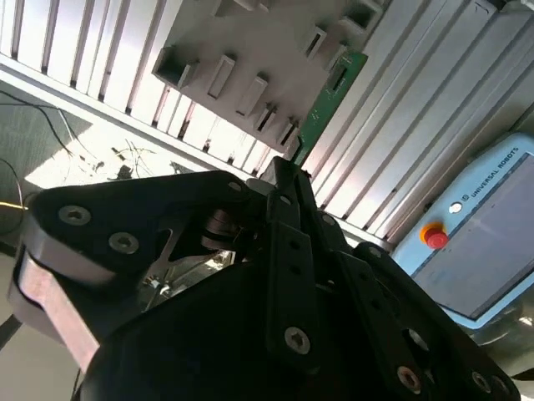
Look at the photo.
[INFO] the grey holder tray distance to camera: 0.40 meters
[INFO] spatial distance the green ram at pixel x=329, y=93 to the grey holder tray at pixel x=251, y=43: 0.28 meters
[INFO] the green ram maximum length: 0.06 meters
